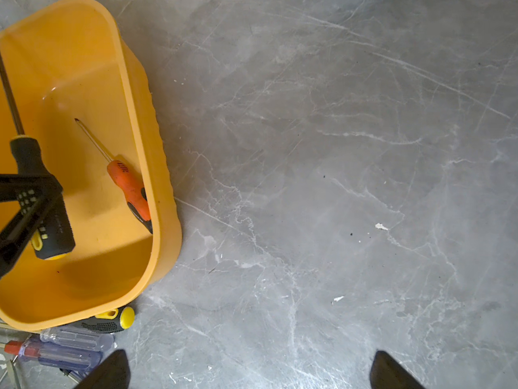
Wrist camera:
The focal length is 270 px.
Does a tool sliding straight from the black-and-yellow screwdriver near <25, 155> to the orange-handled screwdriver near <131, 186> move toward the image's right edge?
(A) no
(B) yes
B
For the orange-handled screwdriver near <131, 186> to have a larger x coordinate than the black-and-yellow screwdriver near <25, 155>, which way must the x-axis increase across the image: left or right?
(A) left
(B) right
B
